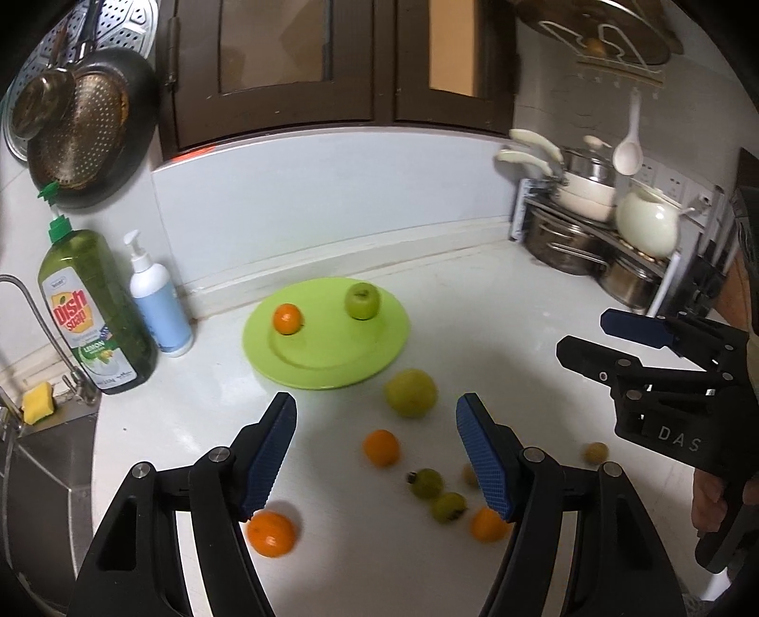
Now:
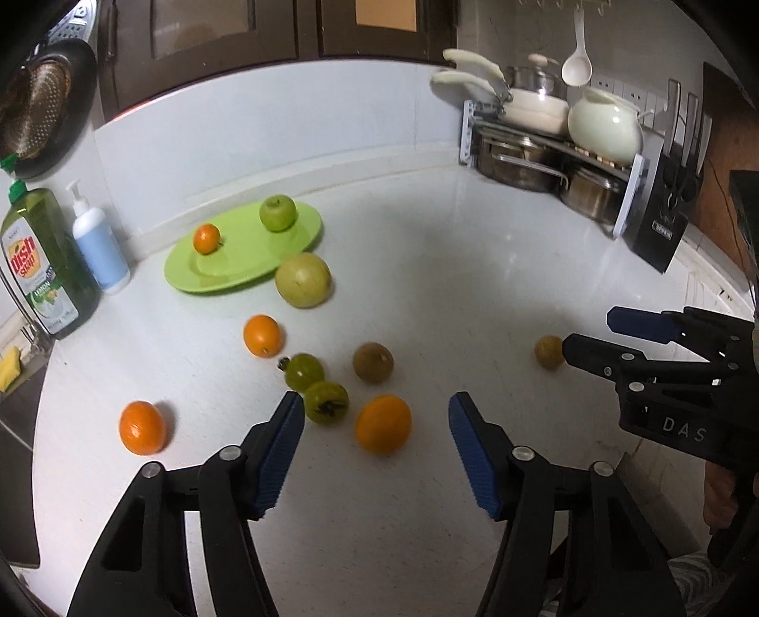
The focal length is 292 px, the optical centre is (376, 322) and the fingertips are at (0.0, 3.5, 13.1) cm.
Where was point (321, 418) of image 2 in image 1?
[448, 522]
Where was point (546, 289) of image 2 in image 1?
[595, 397]
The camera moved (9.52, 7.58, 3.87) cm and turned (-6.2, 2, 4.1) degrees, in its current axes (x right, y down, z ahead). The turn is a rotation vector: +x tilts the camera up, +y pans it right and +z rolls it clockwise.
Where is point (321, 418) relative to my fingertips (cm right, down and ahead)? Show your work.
Match in image 1: (448, 522)
Lens distortion: too large to triangulate
Estimated depth ~ 17.1 cm
Right of the camera ~ -3.4 cm
Down from the camera ~ 5.9 cm
From the fingertips = (right, down, depth) - fingertips = (-3.4, 5.9, 17.1) - (0.0, 3.5, 13.1) = (-3.4, 2.4, 4.0) cm
Between the fingers? no
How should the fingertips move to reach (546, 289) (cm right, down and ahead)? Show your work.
Match in image 1: (595, 397)
Lens distortion: too large to triangulate
Estimated depth ~ 28.2 cm
Right of the camera ~ 18.9 cm
Down from the camera ~ -3.7 cm
From the fingertips = (right, down, depth) - fingertips = (18.9, -3.7, 28.2) - (0.0, 3.5, 13.1) = (18.9, -7.2, 15.1) cm
Between the fingers? no
